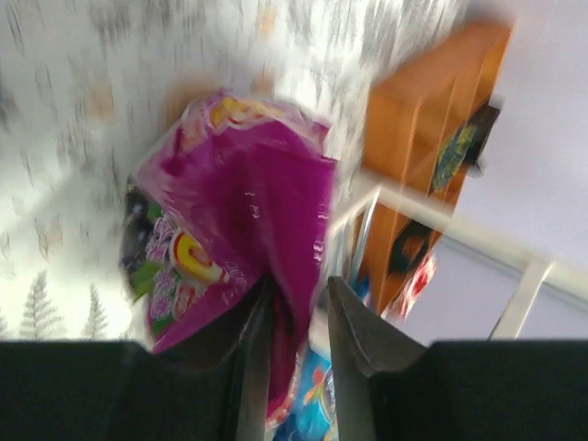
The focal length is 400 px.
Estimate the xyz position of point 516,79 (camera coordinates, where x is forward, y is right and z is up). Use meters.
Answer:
(0.540, 0.313, 0.198)

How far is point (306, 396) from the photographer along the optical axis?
41.5cm

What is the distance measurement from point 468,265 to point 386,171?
0.646 metres

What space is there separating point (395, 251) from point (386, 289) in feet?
0.254

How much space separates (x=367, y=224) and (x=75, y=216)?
312 millimetres

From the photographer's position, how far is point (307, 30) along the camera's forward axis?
0.854 ft

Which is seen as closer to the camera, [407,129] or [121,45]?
[121,45]

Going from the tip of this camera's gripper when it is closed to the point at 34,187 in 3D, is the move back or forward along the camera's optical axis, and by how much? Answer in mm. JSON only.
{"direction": "forward", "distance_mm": 21}

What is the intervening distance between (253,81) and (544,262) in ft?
0.872

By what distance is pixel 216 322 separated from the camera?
0.094 metres

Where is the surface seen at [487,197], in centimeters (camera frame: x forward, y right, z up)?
(79.8, 40.0, 4.8)

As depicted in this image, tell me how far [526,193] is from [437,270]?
30.3cm

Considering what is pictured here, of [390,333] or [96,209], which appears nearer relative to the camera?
[390,333]

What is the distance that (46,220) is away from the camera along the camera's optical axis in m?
0.180

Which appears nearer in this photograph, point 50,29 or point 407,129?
point 50,29

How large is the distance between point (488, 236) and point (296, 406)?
26.3 cm

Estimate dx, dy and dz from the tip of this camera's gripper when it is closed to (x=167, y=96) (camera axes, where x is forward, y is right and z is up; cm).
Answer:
(5.2, -6.7, 8.3)

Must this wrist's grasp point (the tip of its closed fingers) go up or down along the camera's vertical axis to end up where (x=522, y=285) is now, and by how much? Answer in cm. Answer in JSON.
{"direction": "down", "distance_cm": 3.0}

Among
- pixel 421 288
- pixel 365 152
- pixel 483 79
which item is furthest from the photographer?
pixel 421 288

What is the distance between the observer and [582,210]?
65.8 centimetres

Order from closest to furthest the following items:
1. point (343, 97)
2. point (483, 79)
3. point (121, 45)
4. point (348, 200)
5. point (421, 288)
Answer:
point (121, 45) → point (343, 97) → point (348, 200) → point (483, 79) → point (421, 288)

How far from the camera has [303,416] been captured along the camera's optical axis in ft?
1.422

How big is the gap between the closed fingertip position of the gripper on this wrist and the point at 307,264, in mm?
27

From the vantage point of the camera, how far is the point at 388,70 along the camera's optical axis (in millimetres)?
373

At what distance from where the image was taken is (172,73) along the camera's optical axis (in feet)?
0.647

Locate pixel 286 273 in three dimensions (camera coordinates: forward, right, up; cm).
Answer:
(12.4, -0.2, -1.7)

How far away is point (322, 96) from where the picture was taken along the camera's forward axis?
307 mm
